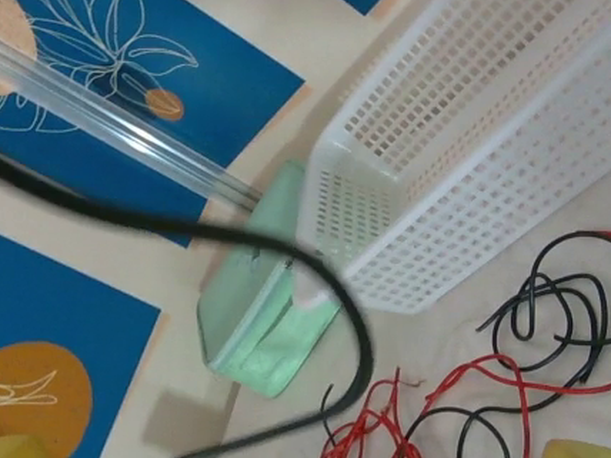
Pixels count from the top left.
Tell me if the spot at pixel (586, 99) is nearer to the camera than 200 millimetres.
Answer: no
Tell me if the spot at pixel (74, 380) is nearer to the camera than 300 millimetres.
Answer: no
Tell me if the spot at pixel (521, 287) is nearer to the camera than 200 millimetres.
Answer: no
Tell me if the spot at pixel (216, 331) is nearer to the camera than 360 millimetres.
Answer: no
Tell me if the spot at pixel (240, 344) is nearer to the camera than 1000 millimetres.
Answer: yes
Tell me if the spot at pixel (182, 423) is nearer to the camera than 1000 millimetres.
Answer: yes
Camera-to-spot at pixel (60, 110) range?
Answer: 834 millimetres
